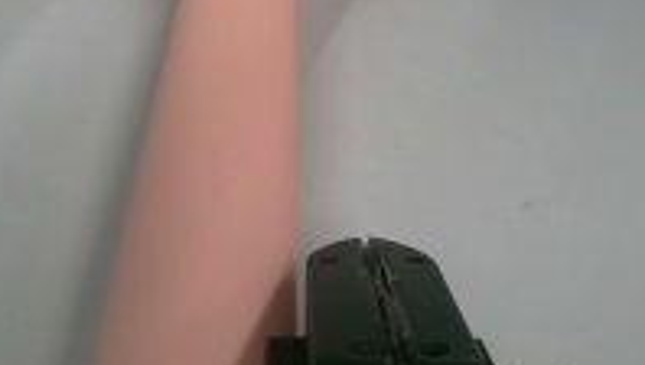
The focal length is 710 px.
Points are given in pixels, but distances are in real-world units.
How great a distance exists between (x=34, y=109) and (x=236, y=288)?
0.070 meters

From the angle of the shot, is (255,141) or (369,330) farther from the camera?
(255,141)

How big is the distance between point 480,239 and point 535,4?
63 mm

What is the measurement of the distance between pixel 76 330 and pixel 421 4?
0.337ft

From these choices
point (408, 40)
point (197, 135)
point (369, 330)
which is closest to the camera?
point (369, 330)

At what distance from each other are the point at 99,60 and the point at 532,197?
0.304 feet

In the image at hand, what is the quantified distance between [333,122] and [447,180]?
0.085 ft

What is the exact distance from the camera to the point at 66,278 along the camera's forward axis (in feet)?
0.408

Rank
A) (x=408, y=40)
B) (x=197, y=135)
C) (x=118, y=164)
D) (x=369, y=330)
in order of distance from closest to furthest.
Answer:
(x=369, y=330) < (x=197, y=135) < (x=118, y=164) < (x=408, y=40)

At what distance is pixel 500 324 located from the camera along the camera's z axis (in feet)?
0.424

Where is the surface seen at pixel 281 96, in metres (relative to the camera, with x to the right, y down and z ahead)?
(-0.007, -0.014, 0.119)

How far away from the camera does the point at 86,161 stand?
13.6 cm

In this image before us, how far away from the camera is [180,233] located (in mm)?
98

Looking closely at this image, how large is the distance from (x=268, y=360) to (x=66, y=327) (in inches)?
2.10

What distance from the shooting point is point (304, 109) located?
14.8cm

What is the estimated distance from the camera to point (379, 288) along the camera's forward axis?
8.9 centimetres

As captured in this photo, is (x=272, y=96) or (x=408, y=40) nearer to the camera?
(x=272, y=96)

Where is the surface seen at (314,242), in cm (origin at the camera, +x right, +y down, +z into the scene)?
(-0.2, 1.2, 13.3)

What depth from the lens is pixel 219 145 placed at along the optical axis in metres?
0.107

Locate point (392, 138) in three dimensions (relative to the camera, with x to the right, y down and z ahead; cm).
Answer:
(1.4, -0.9, 14.6)

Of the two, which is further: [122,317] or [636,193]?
[636,193]

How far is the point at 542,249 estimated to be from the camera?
0.452 ft

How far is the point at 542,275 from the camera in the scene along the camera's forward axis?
13.5cm
